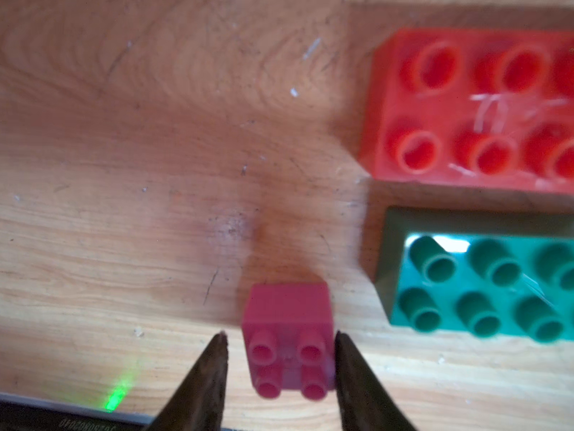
Is the green brick located at <501, 283> right of the gripper or left of it?
=> right
what sideways move puts the gripper in line with the pink brick located at <288, 317> (millimetres)? Use signs: + is right.
=> 4
Range to the green brick located at <501, 283> (millimetres)?
=> 68
